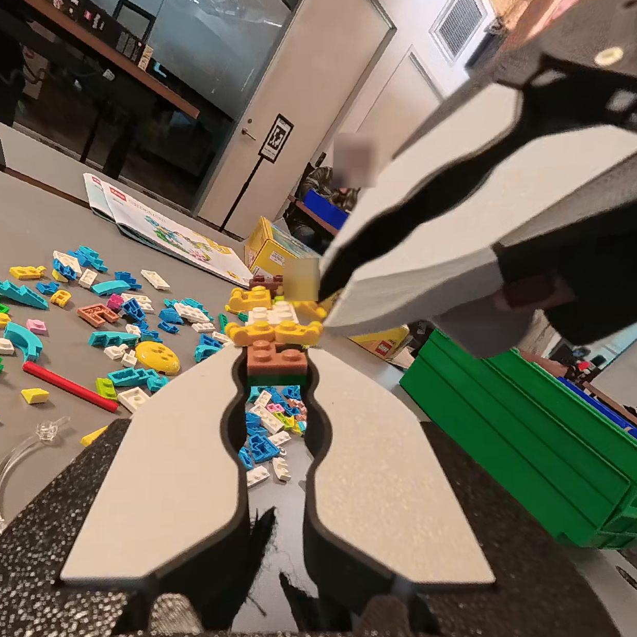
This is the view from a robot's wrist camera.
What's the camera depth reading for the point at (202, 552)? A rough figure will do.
6cm
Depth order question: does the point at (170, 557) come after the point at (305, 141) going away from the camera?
No
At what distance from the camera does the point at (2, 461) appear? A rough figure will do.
14cm
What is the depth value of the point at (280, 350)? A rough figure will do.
12cm
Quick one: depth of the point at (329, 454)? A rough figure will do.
8cm
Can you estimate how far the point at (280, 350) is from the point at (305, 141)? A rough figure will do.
482cm
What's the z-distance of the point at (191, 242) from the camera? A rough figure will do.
54cm
